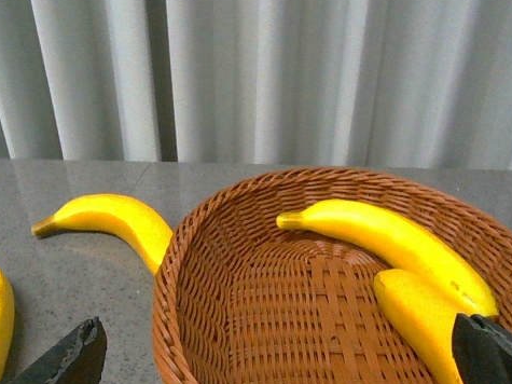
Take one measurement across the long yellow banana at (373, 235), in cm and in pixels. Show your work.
Actual span ≈ 16.2 cm
Edges: (309, 207), (490, 288)
Apparent span = sqrt((490 - 309)^2 + (288 - 207)^2) = 198 px
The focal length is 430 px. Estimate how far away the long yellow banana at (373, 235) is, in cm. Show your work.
Depth = focal length * actual span / apparent span = 430 * 16.2 / 198 = 35.2 cm
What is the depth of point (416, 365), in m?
0.277
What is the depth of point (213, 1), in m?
0.551
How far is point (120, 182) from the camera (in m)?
0.570
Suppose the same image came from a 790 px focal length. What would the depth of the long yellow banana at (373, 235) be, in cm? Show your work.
Depth = focal length * actual span / apparent span = 790 * 16.2 / 198 = 64.6 cm
